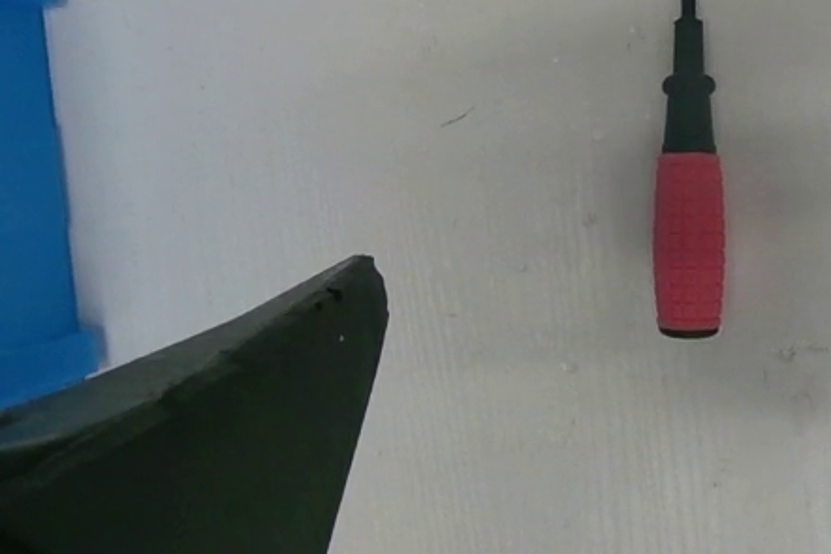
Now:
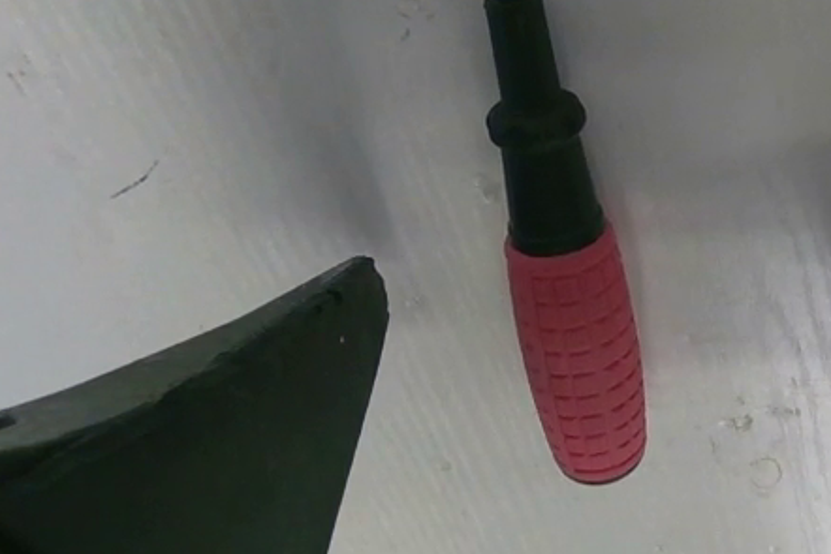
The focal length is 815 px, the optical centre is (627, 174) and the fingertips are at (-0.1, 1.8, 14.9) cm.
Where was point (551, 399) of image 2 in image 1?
[665, 251]
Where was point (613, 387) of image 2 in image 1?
[705, 252]
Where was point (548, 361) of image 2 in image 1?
[668, 221]
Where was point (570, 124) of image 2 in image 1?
[707, 88]
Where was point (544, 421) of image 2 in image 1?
[656, 272]
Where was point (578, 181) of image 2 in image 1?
[705, 117]
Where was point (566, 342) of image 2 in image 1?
[681, 209]
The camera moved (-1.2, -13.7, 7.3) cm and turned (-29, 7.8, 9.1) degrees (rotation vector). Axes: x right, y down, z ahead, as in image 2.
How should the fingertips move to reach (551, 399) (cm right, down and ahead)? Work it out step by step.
Match in image 1: (665, 251)
Lens distortion: small
With the camera's turn undone = (665, 251) rotated by (29, -7.8, -9.1) degrees = (528, -180)
Parallax in y = -180 - 399 = -579 px
Pixels from centre = -180 - 174 = -354 px
Depth = (focal length * move down - pixels from centre * move ahead) / parallax = (815 * (-13.7) - (-354) * 7.3) / (-579) = (-11165.5 - (-2584.2)) / (-579) = -8581.3 / (-579) = 14.8 cm
Right of the camera = (x - centre x) * depth / focal length = (551 - 627) * 14.8 / 815 = -1.4 cm
Down from the camera = (y - centre y) * depth / focal length = (399 - 174) * 14.8 / 815 = 4.1 cm
Offset = (right, down, depth) - fingertips = (-1.4, 4.1, 14.8) - (-0.1, 1.8, 14.9) = (-1.3, 2.3, -0.1) cm
Between the fingers? maybe
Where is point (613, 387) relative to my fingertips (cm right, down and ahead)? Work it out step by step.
Match in image 1: (705, 252)
Lens distortion: small
With the camera's turn undone = (705, 252) rotated by (29, -7.8, -9.1) degrees = (571, -185)
Parallax in y = -185 - 387 = -572 px
Pixels from centre = -185 - 174 = -359 px
Depth = (focal length * move down - pixels from centre * move ahead) / parallax = (815 * (-13.7) - (-359) * 7.3) / (-572) = (-11165.5 - (-2620.7)) / (-572) = -8544.8 / (-572) = 14.9 cm
Right of the camera = (x - centre x) * depth / focal length = (613 - 627) * 14.9 / 815 = -0.3 cm
Down from the camera = (y - centre y) * depth / focal length = (387 - 174) * 14.9 / 815 = 3.9 cm
Offset = (right, down, depth) - fingertips = (-0.3, 3.9, 14.9) - (-0.1, 1.8, 14.9) = (-0.2, 2.1, 0.0) cm
Between the fingers? maybe
